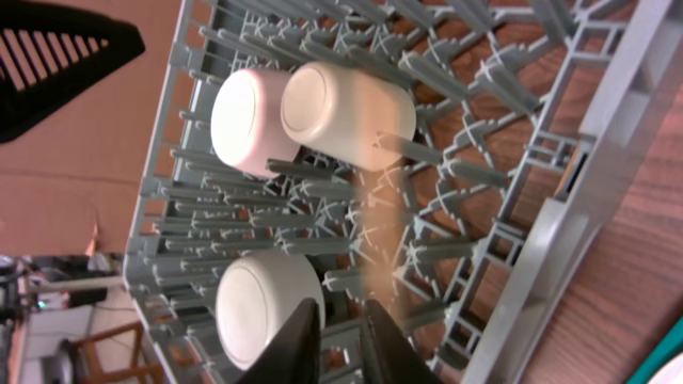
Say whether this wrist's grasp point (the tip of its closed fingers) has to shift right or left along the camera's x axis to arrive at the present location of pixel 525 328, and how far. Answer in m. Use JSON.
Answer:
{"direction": "right", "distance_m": 0.101}

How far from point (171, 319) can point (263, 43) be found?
14.21 inches

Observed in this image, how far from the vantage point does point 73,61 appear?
16.0 centimetres

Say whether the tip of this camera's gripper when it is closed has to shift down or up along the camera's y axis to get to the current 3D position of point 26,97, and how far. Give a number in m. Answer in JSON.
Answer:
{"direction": "up", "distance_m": 0.075}

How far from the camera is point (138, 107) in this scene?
1.910 feet

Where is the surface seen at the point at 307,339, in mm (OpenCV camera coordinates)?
(-7, 33, 76)

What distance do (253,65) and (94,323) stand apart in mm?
3094

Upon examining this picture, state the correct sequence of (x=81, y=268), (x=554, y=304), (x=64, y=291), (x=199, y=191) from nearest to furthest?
1. (x=554, y=304)
2. (x=199, y=191)
3. (x=64, y=291)
4. (x=81, y=268)

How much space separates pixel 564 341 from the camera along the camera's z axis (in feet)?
0.728

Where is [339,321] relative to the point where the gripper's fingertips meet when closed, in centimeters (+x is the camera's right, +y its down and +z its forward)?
(0.2, 9.2, 24.0)

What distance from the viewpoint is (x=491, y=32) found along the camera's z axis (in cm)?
26.4

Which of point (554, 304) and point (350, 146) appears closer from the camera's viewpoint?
point (554, 304)

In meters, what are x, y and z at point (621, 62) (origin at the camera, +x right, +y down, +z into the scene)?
(0.111, -0.050, 0.135)

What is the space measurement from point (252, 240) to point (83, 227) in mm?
372

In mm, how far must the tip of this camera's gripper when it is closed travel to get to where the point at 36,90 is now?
163

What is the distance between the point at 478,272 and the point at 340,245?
119 millimetres

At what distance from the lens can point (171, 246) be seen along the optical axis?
1.636 feet

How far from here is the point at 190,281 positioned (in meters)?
0.490

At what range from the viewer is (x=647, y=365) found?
184 millimetres

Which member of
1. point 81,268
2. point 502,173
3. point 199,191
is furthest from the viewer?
point 81,268

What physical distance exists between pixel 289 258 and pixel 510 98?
8.51 inches

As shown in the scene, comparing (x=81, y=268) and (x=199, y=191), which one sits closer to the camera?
(x=199, y=191)

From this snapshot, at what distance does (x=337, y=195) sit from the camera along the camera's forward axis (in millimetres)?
288

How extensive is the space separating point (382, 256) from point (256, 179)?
18.9 cm

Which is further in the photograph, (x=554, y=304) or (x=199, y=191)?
(x=199, y=191)

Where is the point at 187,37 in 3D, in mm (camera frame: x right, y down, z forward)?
(-201, -203, 457)

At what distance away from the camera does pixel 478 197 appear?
0.861 feet
